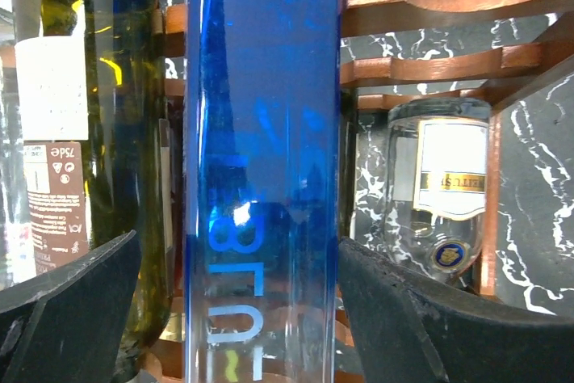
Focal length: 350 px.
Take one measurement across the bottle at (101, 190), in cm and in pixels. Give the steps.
Actual size ≈ 6.5 cm
Opposite edges: (29, 193), (161, 188)
Size in pixels = √((161 − 29)² + (193 − 188)²) = 132 px
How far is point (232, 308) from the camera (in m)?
0.131
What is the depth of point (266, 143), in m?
0.126
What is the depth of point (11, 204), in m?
0.221
